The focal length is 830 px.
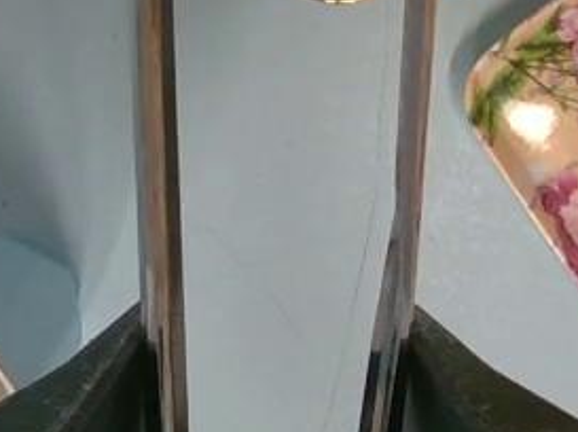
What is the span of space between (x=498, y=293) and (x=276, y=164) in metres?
0.11

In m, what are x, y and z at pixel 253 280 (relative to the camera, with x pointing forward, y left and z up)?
(0.361, 0.016, -0.028)

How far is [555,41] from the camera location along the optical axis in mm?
329

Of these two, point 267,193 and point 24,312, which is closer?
point 24,312

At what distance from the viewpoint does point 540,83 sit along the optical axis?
0.33 m

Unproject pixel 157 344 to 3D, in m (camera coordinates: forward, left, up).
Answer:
(0.130, 0.021, -0.020)

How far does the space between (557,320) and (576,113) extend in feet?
0.30

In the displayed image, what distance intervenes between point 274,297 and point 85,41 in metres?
0.13

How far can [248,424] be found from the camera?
0.38 meters

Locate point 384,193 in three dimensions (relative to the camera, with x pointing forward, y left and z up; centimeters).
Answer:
(35.0, -4.0, 0.9)

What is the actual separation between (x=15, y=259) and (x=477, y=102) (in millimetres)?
190

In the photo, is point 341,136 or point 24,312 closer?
point 24,312

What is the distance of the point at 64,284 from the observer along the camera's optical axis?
1.127 feet

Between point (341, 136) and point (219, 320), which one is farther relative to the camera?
point (219, 320)

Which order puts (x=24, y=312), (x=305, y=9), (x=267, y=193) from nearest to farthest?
(x=24, y=312) → (x=305, y=9) → (x=267, y=193)

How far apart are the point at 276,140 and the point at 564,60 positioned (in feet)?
0.39

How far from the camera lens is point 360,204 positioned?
13.82 inches

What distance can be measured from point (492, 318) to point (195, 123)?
15.4 cm

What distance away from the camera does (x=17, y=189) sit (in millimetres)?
350

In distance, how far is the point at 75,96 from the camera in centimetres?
33.9

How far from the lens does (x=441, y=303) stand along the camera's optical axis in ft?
1.19

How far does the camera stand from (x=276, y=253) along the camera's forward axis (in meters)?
0.36

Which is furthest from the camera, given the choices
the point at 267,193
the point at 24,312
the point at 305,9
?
the point at 267,193
